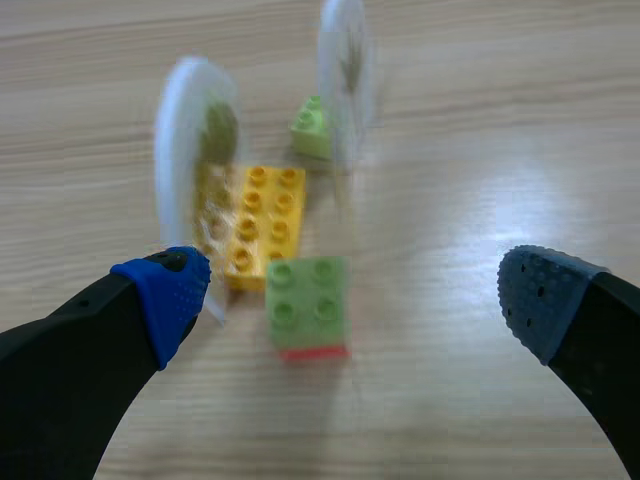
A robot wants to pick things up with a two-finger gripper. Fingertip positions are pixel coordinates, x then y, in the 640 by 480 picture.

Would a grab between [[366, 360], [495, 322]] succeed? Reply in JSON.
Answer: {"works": false, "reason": "finger_hits_object"}

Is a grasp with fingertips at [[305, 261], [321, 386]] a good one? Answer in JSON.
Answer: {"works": true}

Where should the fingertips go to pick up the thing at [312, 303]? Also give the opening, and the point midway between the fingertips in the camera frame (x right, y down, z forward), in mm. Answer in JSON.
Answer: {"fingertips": [[254, 321], [373, 315]], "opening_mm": 55, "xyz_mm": [-4, 33, 181]}

